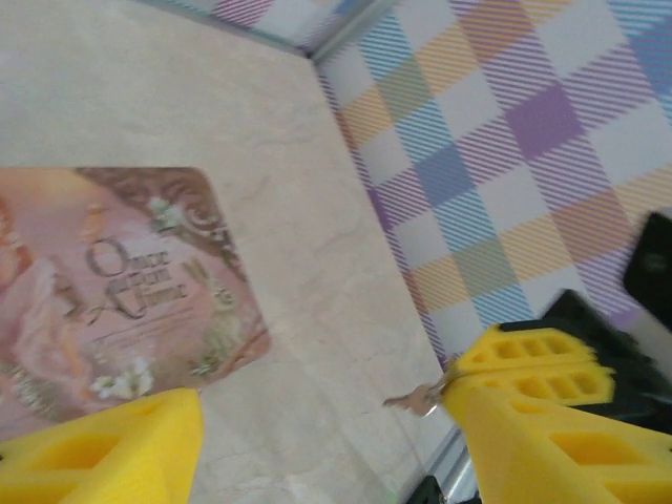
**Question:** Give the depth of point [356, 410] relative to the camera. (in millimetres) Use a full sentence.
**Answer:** The z-distance from the camera to point [356, 410] is 528 mm.

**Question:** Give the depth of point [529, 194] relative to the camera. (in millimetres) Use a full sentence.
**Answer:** The z-distance from the camera to point [529, 194] is 656 mm.

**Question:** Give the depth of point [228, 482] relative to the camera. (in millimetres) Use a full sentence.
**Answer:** The z-distance from the camera to point [228, 482] is 372 mm.

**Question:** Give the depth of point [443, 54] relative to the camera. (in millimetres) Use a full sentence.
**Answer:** The z-distance from the camera to point [443, 54] is 702 mm.

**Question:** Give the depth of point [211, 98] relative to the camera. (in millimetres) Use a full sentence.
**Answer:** The z-distance from the camera to point [211, 98] is 544 mm.

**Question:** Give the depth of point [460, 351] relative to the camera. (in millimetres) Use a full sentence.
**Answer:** The z-distance from the camera to point [460, 351] is 765 mm.

